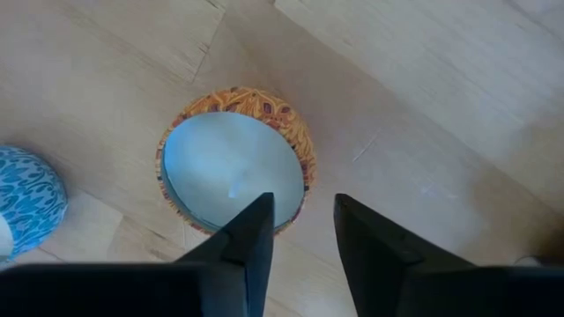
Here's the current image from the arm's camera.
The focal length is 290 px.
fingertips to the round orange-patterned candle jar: 0.027 m left / 0.020 m up / 0.002 m forward.
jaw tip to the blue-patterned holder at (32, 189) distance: 0.138 m.
